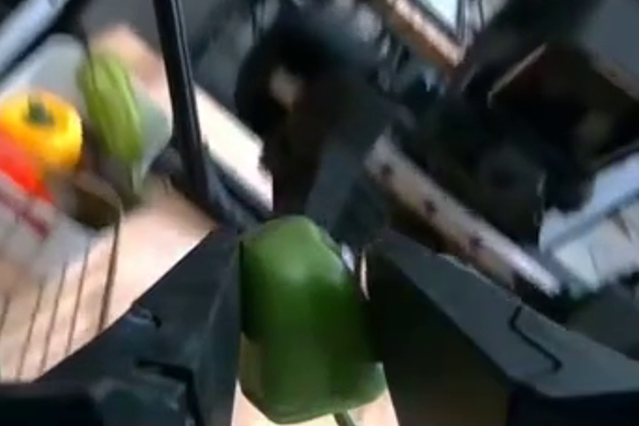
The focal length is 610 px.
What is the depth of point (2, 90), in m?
0.491
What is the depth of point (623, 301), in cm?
19.0
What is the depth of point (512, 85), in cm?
20.4
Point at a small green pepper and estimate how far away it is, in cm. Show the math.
Position in the image: (309, 372)
Edges: (311, 418), (314, 224)
Apparent span = √((314 − 311)² + (418 − 224)²) = 194 px
Real span ≈ 3.3 cm
Depth = focal length × real span ÷ apparent span = 610 × 3.3 ÷ 194 = 10.4 cm
